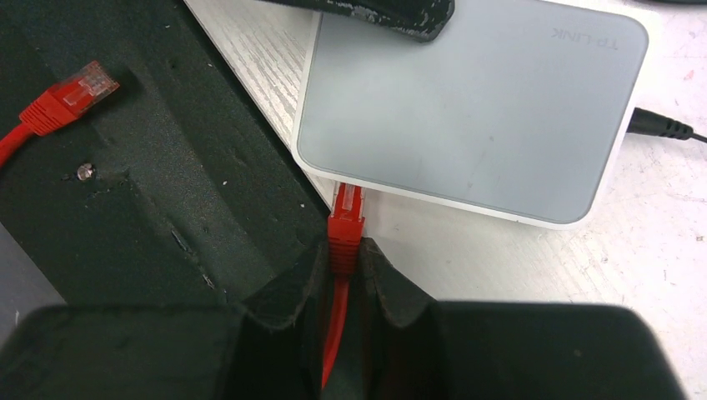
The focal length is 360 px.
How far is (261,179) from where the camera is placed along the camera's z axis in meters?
0.152

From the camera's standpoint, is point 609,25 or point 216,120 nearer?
point 609,25

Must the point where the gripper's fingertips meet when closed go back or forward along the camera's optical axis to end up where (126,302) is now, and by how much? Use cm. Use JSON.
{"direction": "forward", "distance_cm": 2.2}

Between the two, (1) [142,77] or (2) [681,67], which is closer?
(2) [681,67]

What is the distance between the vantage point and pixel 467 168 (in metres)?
0.120

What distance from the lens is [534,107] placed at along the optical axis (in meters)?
0.112

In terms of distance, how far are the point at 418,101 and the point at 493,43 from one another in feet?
0.092

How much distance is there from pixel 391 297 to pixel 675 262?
127mm

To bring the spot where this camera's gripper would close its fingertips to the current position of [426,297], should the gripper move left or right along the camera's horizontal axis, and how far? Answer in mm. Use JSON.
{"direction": "right", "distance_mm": 21}

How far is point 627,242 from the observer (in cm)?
13.8

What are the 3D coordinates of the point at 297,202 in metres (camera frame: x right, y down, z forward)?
(-0.022, 0.001, 0.152)

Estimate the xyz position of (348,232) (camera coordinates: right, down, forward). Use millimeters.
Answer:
(-1, 12, 134)

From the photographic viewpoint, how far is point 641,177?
0.133 m

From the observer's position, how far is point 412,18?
0.328 ft

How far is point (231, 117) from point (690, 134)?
0.169m

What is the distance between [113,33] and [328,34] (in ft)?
0.317

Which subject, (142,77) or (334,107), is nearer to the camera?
(334,107)

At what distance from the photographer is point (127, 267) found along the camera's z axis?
6.59 inches

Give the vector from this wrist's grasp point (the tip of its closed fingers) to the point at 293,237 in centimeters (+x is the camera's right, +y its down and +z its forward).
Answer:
(-2.1, -0.2, 0.5)

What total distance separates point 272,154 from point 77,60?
0.093m

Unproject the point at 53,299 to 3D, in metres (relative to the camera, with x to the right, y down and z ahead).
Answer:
(-0.147, 0.050, 0.177)

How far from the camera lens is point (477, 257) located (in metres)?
0.146

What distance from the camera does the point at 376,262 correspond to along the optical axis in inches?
4.30

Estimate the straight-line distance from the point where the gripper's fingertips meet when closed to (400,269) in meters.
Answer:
0.026

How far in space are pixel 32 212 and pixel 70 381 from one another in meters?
0.189
